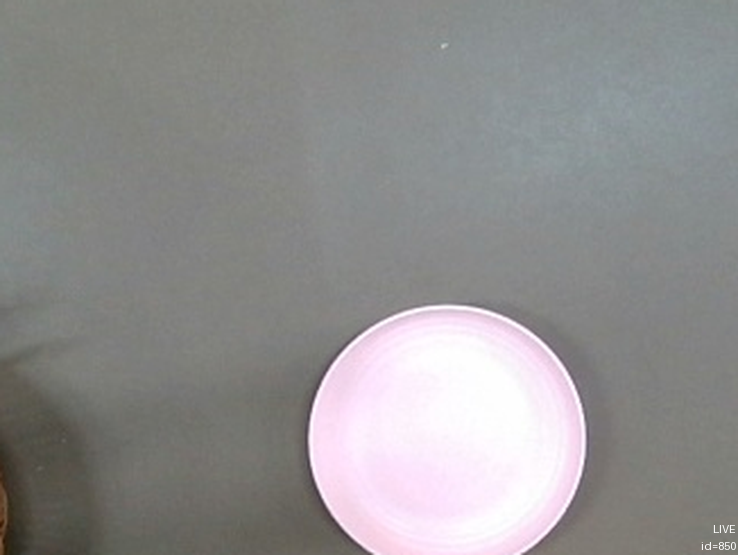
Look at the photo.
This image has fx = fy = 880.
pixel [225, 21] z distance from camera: 635 mm.
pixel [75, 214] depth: 653 mm.
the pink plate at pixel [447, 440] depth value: 627 mm.
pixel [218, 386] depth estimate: 650 mm.
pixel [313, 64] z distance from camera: 631 mm.
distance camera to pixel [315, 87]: 632 mm.
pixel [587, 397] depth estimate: 623 mm.
